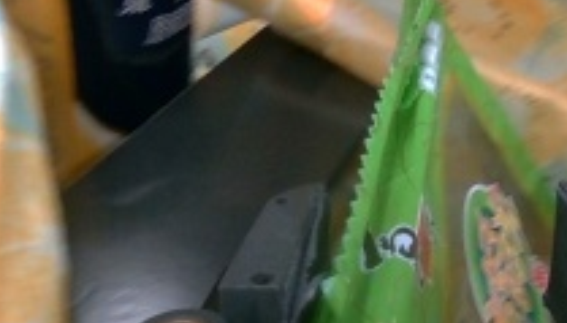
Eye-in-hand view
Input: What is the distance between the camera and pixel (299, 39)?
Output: 17.7 centimetres
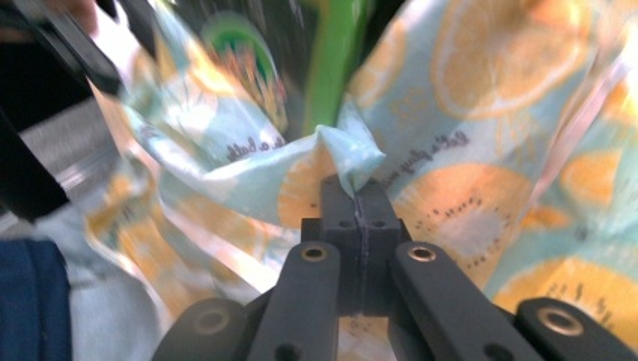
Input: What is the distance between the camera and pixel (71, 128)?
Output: 143.8 centimetres
